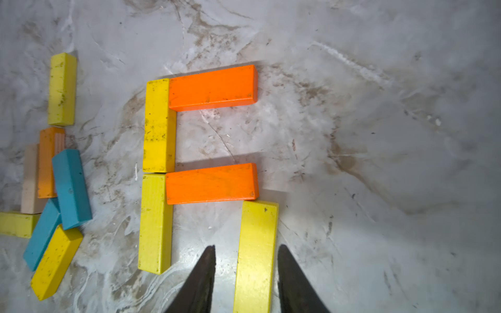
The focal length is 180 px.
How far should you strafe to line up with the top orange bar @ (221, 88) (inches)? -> left by 1.0 in
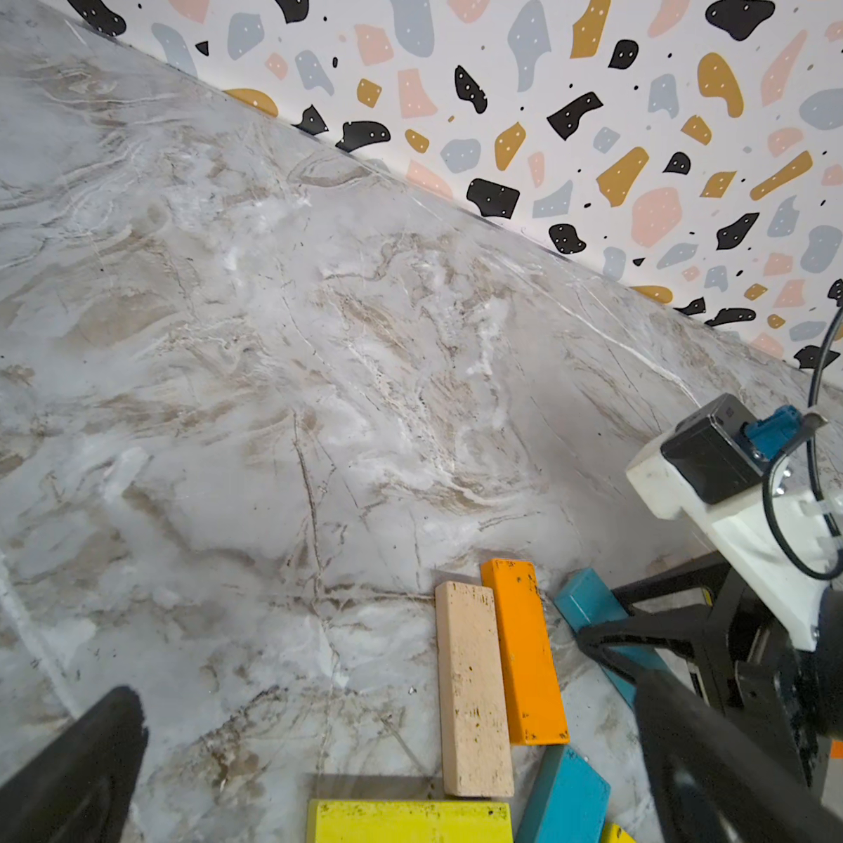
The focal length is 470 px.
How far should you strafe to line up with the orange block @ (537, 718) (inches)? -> right by 3.2 in
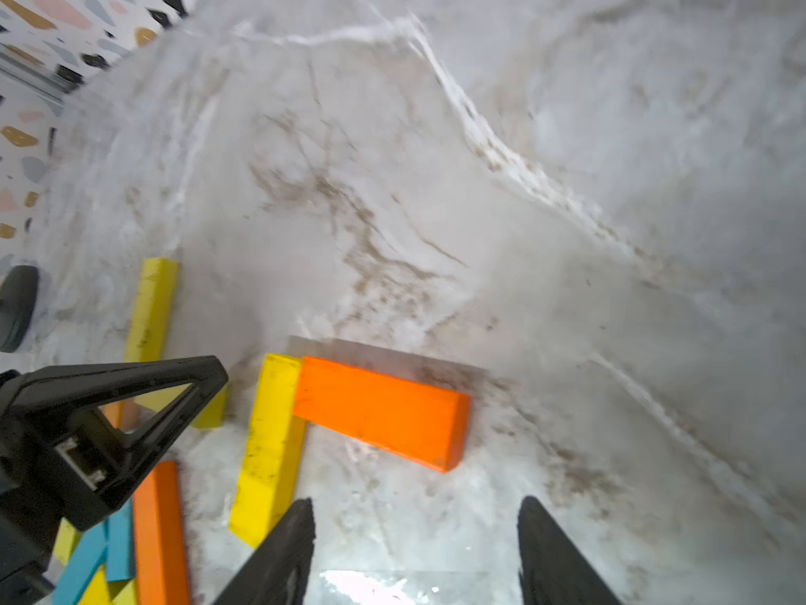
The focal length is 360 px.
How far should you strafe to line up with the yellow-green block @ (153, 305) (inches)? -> left by 8.2 in
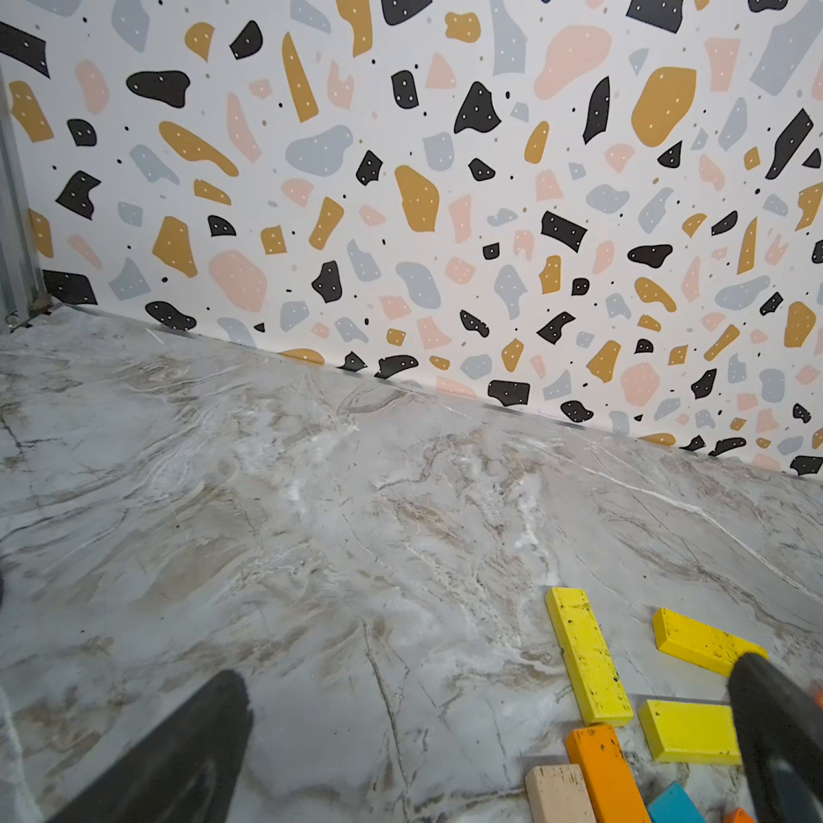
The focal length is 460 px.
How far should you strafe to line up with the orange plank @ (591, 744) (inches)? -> right by 2.7 in
